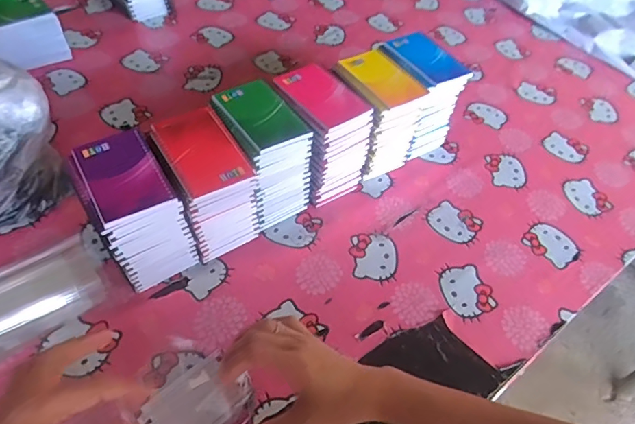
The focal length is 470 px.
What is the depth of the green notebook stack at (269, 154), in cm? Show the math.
Opposite edges: (246, 83), (297, 214)
Actual span ≈ 20.3 cm
Apparent span = √((297 − 246)² + (214 − 83)²) = 141 px
Distance from the camera = focal length × actual span ÷ apparent span = 470 × 20.3 ÷ 141 = 67.7 cm
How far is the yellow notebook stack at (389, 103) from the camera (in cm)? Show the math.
Opposite edges: (370, 50), (402, 166)
Actual span ≈ 19.4 cm
Apparent span = √((402 − 370)² + (166 − 50)²) = 120 px
Distance from the camera = focal length × actual span ÷ apparent span = 470 × 19.4 ÷ 120 = 76.0 cm
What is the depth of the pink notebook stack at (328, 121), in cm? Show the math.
Opposite edges: (310, 64), (351, 192)
Actual span ≈ 20.6 cm
Apparent span = √((351 − 310)² + (192 − 64)²) = 134 px
Distance from the camera = focal length × actual span ÷ apparent span = 470 × 20.6 ÷ 134 = 72.3 cm
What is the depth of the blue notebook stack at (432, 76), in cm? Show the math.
Opposite edges: (408, 34), (437, 148)
Actual span ≈ 20.1 cm
Apparent span = √((437 − 408)² + (148 − 34)²) = 118 px
Distance from the camera = focal length × actual span ÷ apparent span = 470 × 20.1 ÷ 118 = 80.1 cm
